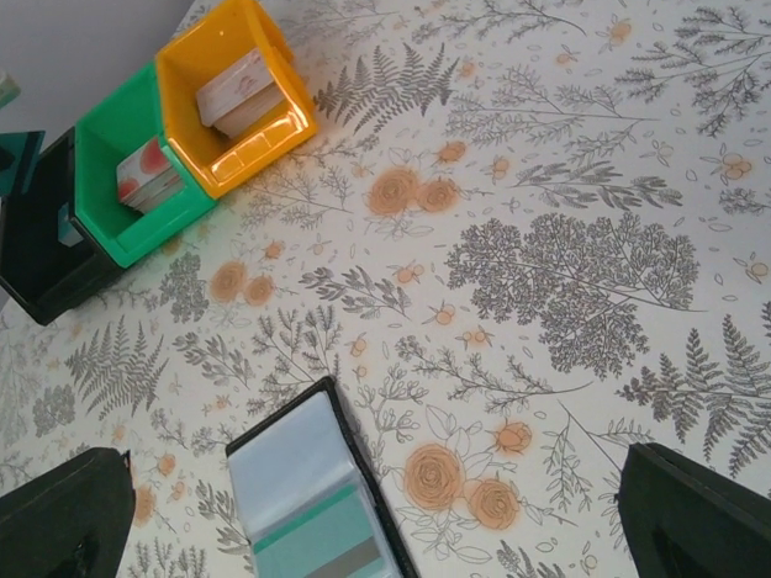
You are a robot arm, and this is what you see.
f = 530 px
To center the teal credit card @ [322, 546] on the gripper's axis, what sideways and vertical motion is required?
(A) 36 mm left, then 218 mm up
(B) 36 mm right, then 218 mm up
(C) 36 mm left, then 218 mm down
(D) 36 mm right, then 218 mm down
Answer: C
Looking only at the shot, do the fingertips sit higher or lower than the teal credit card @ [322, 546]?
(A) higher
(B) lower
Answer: A
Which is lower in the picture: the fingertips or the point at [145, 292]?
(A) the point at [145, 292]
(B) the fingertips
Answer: B
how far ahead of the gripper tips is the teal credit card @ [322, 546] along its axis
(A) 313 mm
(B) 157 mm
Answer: B
